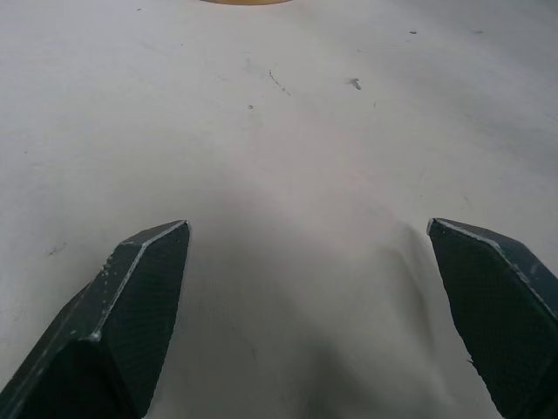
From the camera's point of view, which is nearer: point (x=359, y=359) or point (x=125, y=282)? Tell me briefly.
The closer one is point (x=125, y=282).
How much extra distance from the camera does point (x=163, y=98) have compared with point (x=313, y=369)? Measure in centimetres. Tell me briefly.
Looks like 5.0 cm.
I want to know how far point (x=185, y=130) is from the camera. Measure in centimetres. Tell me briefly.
The depth is 13.2 cm.
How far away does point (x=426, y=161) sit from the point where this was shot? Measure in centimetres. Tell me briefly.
13.6 cm.
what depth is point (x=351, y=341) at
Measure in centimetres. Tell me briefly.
It's about 9.4 cm away.
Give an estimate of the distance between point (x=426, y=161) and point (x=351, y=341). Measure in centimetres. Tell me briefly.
8.0 cm or so.
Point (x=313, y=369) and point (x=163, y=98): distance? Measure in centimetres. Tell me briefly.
About 11.6 cm.
